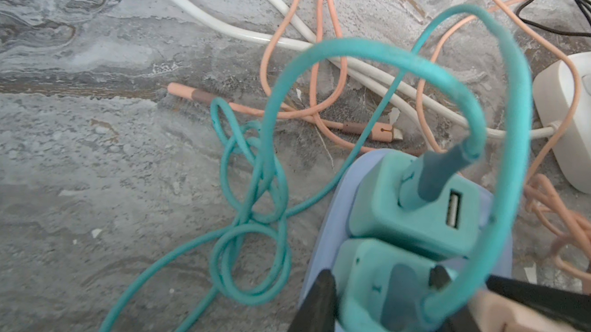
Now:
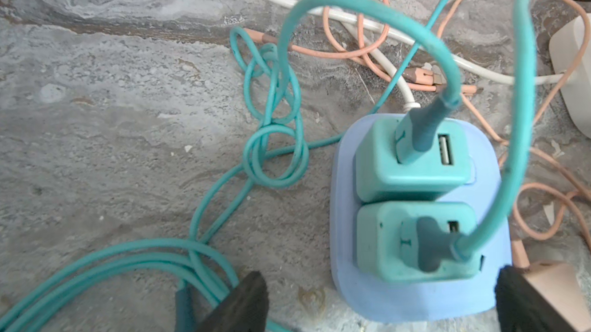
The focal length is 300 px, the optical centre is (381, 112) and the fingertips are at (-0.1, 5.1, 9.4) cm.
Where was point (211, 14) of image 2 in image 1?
[137, 62]
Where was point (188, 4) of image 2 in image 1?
[109, 50]
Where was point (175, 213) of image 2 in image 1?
[73, 320]
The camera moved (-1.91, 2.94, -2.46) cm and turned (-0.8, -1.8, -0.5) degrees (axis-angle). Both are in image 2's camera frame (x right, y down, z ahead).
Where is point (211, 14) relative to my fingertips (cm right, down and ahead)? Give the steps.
In image 1: (137, 62)
Lens distortion: small
With the camera's turn undone = (137, 62) rotated by (0.8, 1.8, 0.5) degrees = (152, 57)
Disparity in x = 152 − 211 = -59 px
Pixels from centre = 152 − 381 = -229 px
Depth = (focal length × move right − pixels from centre × move ahead) / disparity = (300 × (-1.91) − (-229) × (-2.46)) / (-59) = (-573 − 563.34) / (-59) = -1136.34 / (-59) = 19.3 cm
Right of the camera ≈ -11.0 cm
Down from the camera ≈ -5.9 cm
Offset = (right, down, depth) − fingertips = (-11.0, -5.9, 19.3) − (-0.1, 5.1, 9.4) = (-10.9, -11.0, 9.9) cm
Would closing now pinch that exact spot? no
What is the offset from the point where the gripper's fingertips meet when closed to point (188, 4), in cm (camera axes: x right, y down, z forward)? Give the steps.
In image 1: (109, 50)
Lens distortion: small
With the camera's turn undone = (109, 50) rotated by (0.8, 1.8, 0.5) degrees = (125, 45)
Disparity in x = 125 − 188 = -63 px
Pixels from centre = 125 − 381 = -256 px
Depth = (focal length × move right − pixels from centre × move ahead) / disparity = (300 × (-1.91) − (-256) × (-2.46)) / (-63) = (-573 − 629.76) / (-63) = -1202.76 / (-63) = 19.1 cm
Right of the camera ≈ -12.4 cm
Down from the camera ≈ -6.4 cm
Offset = (right, down, depth) − fingertips = (-12.4, -6.4, 19.1) − (-0.1, 5.1, 9.4) = (-12.3, -11.5, 9.7) cm
Would closing now pinch that exact spot? no
